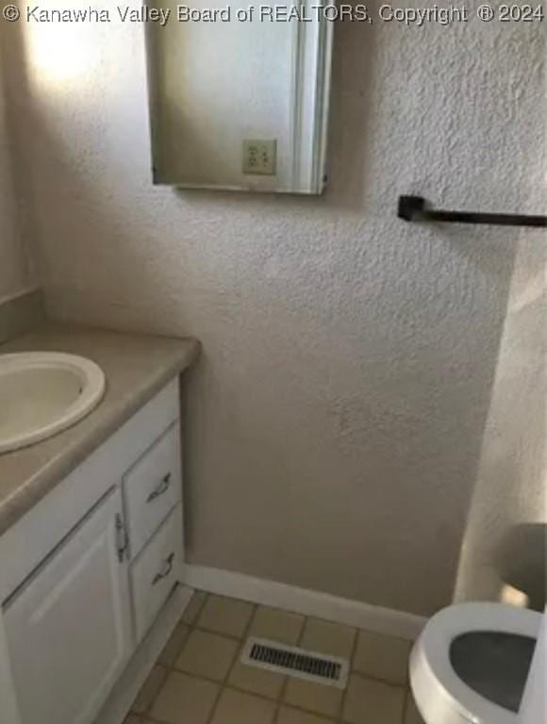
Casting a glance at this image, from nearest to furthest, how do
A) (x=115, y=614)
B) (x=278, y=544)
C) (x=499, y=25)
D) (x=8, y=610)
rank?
(x=8, y=610)
(x=499, y=25)
(x=115, y=614)
(x=278, y=544)

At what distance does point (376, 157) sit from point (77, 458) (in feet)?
2.81

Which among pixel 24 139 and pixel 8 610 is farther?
pixel 24 139

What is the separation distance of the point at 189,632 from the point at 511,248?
4.36 feet

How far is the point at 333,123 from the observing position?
1.22m

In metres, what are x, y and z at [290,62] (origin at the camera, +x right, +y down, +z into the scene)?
(0.03, -0.61, 1.17)

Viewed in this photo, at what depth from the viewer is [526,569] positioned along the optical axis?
1396 mm

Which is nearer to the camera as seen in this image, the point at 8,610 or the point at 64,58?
the point at 8,610

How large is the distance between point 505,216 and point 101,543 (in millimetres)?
1050

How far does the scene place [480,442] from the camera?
1.37 metres

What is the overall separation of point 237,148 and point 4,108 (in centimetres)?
60

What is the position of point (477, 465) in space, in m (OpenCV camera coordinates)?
(0.50, 0.25, 1.40)

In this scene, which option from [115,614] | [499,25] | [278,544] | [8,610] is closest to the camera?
[8,610]

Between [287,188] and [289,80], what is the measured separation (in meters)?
0.21

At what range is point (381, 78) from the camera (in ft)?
3.84

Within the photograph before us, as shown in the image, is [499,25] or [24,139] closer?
[499,25]

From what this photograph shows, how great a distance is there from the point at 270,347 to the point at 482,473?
61cm

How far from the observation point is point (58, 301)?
5.09 feet

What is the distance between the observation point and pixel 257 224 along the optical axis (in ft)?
4.39

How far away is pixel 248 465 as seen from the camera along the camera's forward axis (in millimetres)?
1578

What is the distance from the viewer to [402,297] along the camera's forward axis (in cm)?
130

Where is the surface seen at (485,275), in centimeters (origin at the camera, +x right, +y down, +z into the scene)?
(46, -19, 124)

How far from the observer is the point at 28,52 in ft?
4.38
